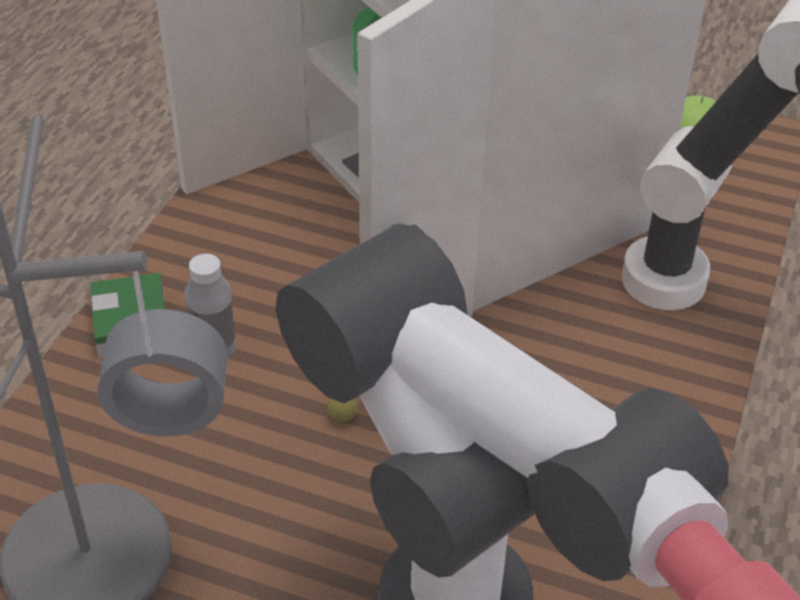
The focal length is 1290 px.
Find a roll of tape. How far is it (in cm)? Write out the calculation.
Location: (162, 400)
Endpoints: (101, 366), (224, 379)
Span in the image = √((224 − 101)² + (379 − 366)²) = 124 px
Physical span ≈ 9.5 cm
Distance from the camera = focal length × physical span / span in the image = 1290 × 9.5 / 124 = 98.8 cm
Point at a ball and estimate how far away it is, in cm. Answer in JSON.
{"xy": [342, 410], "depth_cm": 126.4}
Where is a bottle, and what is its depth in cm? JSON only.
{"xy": [211, 298], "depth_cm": 128.2}
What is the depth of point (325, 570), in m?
1.16
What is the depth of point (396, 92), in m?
1.07
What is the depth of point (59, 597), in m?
1.12
